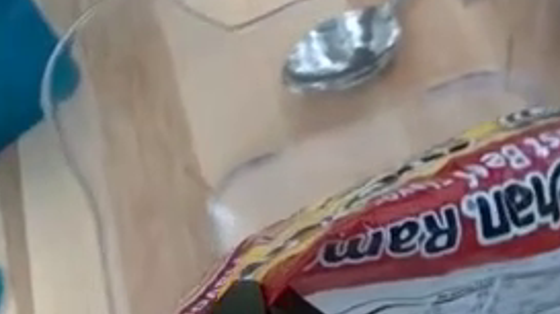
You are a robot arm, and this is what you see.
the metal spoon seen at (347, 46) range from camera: 29.0 centimeters
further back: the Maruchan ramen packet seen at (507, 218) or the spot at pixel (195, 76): The spot at pixel (195, 76)
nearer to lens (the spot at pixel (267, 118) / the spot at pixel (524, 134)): The spot at pixel (524, 134)
